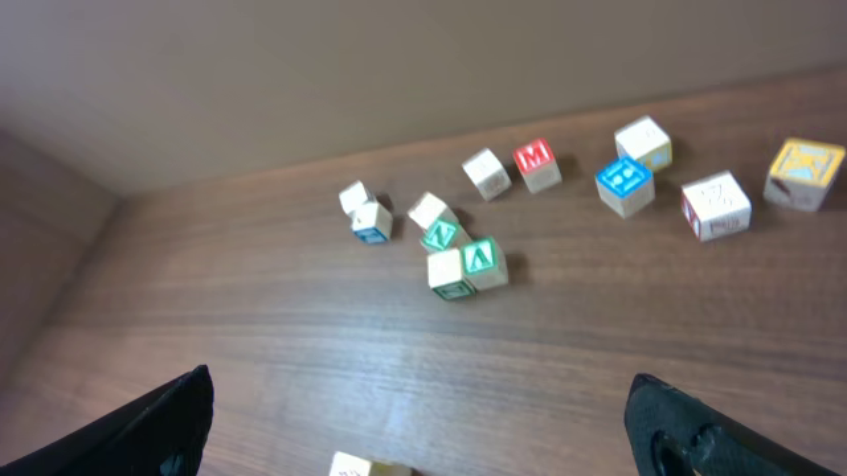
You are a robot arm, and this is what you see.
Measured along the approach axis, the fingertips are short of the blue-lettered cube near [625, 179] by 24.7 centimetres.
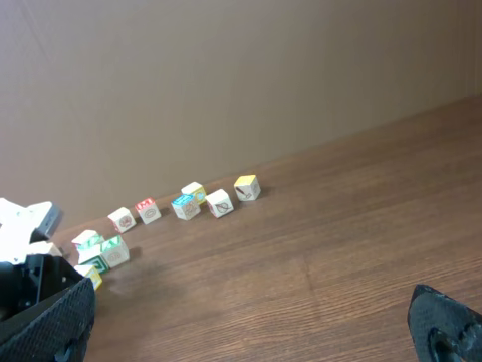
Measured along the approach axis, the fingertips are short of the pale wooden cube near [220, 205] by 37.2 centimetres.
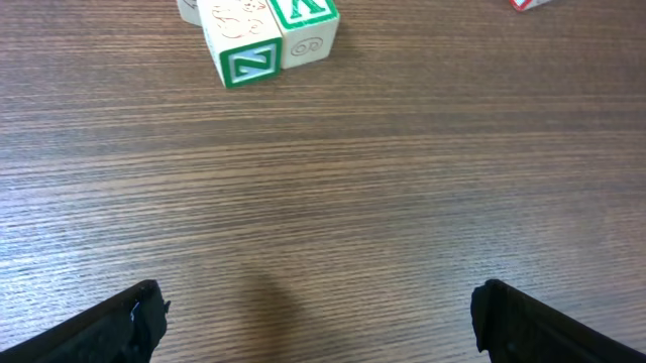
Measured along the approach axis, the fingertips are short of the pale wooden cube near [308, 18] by 10.1 centimetres.
